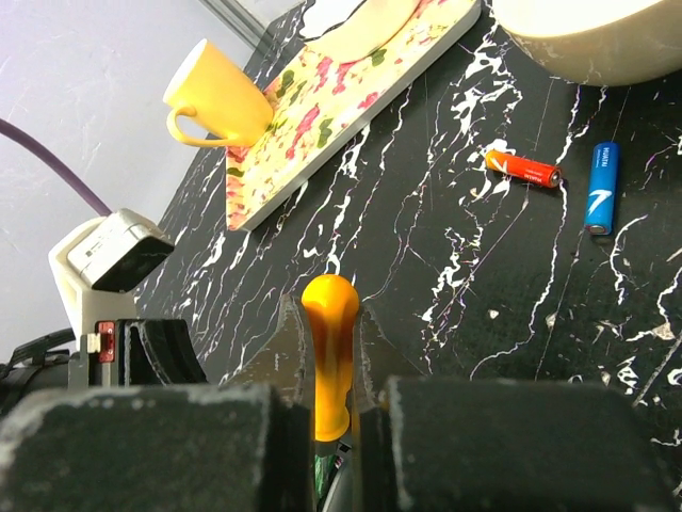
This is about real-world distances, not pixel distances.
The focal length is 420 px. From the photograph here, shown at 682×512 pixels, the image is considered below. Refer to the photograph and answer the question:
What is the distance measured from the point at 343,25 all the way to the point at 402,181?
0.547ft

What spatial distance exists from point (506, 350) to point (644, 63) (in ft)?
0.43

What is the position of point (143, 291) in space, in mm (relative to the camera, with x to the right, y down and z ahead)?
(-263, 41, 541)

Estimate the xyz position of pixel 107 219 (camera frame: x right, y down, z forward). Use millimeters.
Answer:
(-125, -22, 217)

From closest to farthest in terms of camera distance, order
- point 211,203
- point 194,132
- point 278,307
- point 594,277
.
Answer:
point 594,277 < point 278,307 < point 211,203 < point 194,132

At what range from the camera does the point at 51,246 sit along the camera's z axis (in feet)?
1.89

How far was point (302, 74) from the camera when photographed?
0.49 metres

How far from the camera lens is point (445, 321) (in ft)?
0.71

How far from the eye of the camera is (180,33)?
65.2 centimetres

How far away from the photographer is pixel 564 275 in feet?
0.61

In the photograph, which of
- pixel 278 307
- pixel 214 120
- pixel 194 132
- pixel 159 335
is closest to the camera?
pixel 159 335

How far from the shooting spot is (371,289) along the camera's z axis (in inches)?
10.38

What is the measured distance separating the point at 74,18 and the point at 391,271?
60.8 centimetres

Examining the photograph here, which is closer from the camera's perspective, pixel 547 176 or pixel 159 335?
pixel 547 176

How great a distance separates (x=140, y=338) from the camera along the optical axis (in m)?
0.21

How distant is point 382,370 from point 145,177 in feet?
2.15

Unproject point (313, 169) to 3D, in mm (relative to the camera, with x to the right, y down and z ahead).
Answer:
(-28, -81, 369)

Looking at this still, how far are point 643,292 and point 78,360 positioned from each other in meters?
0.25

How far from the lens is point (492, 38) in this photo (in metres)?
0.29

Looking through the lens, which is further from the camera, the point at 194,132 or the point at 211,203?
the point at 194,132

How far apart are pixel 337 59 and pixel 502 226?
278mm

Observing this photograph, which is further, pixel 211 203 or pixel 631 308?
pixel 211 203

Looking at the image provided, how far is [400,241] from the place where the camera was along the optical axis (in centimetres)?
26.5
